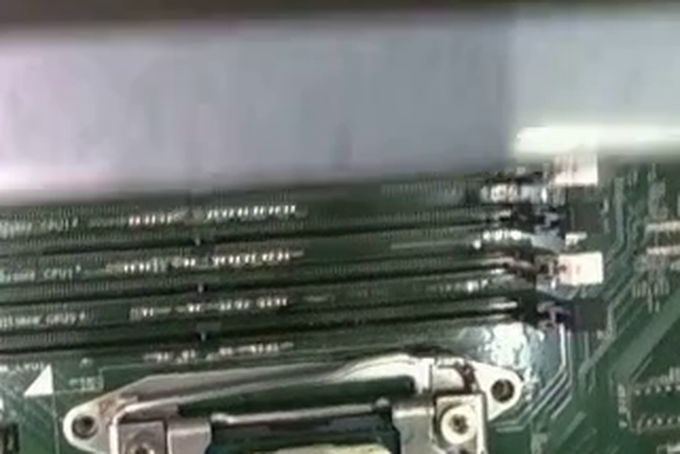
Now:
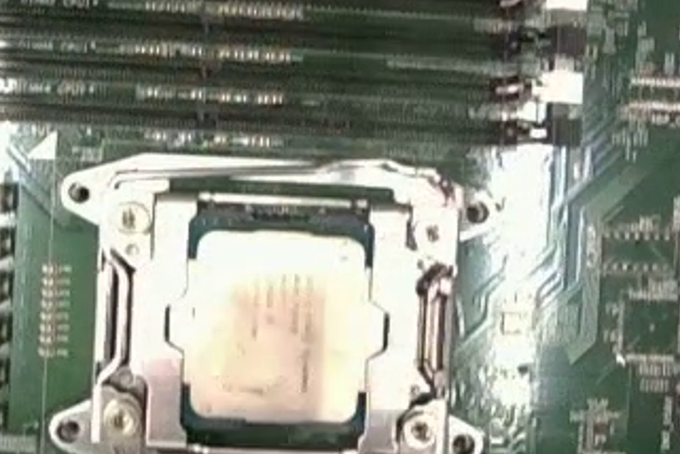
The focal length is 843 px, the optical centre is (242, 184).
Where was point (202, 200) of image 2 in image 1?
[215, 422]
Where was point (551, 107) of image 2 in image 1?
[572, 289]
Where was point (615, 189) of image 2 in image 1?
[641, 343]
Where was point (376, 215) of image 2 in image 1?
[399, 414]
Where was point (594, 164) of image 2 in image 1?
[617, 321]
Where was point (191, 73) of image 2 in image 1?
[186, 287]
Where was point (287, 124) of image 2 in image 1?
[294, 329]
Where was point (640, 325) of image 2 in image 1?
out of view
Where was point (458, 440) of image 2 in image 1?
out of view
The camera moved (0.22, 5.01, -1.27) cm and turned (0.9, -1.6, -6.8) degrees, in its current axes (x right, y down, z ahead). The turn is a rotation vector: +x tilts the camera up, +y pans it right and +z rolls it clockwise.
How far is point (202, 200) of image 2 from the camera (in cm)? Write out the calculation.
In image 1: (215, 422)
Lens distortion: small
Without the rotation = (215, 422) rotated by (-0.9, 1.6, 6.8) degrees = (210, 433)
Shift in y = 433 - 200 = 233 px
Pixels from centre = 433 - 184 = 249 px
Depth = (focal length * move down - pixels from centre * move ahead) / shift = (843 * 5.01 - 249 * (-1.27)) / 233 = (4223.43 - (-316.23)) / 233 = 4539.66 / 233 = 19.5 cm
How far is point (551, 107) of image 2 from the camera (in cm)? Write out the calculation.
In image 1: (572, 289)
Lens distortion: small
Without the rotation = (572, 289) rotated by (-0.9, 1.6, 6.8) degrees = (584, 344)
Shift in y = 344 - 107 = 237 px
Pixels from centre = 344 - 184 = 160 px
Depth = (focal length * move down - pixels from centre * move ahead) / shift = (843 * 5.01 - 160 * (-1.27)) / 237 = (4223.43 - (-203.2)) / 237 = 4426.63 / 237 = 18.7 cm
